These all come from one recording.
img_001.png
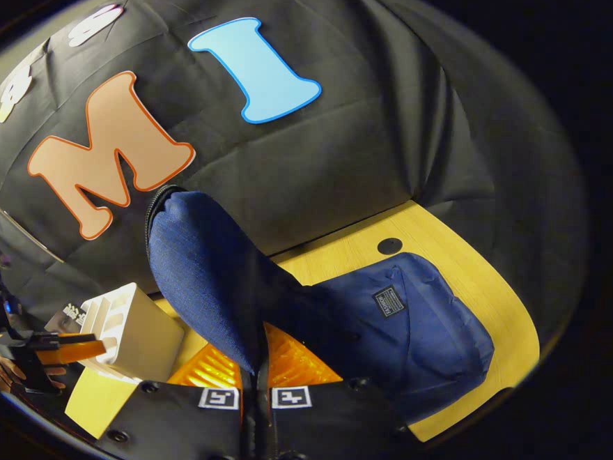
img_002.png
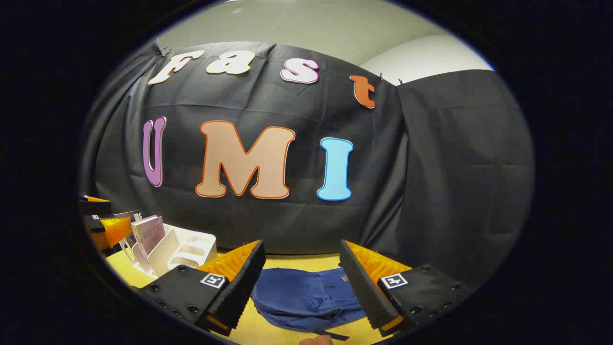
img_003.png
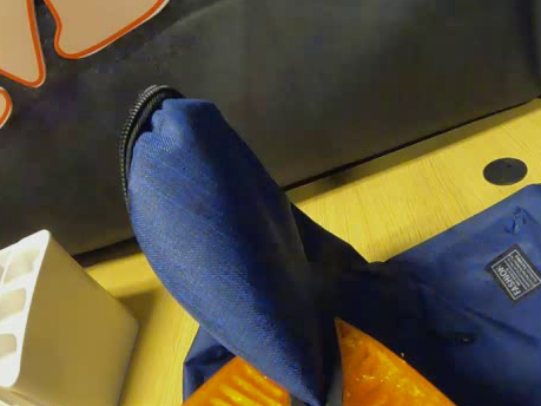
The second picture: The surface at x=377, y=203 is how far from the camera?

Approximately 74.3 centimeters

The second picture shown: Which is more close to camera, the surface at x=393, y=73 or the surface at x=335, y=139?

The surface at x=335, y=139

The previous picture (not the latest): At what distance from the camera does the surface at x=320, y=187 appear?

Approximately 63.4 centimeters

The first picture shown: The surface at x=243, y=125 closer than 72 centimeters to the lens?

Yes

